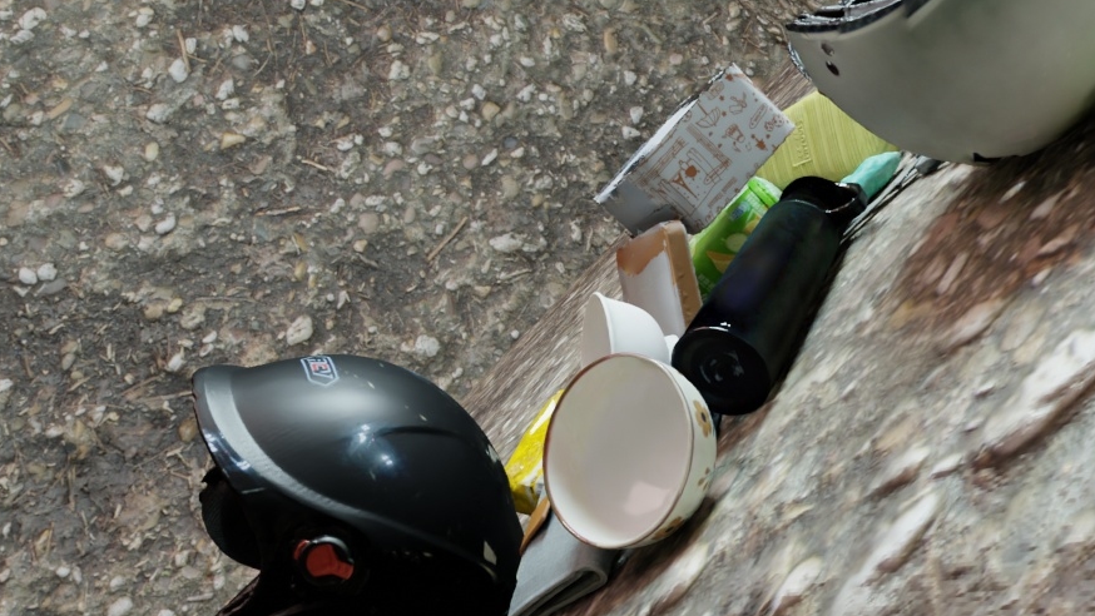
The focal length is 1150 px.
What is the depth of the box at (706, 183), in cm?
98.3
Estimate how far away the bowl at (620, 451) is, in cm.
68.7
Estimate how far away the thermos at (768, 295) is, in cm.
82.6
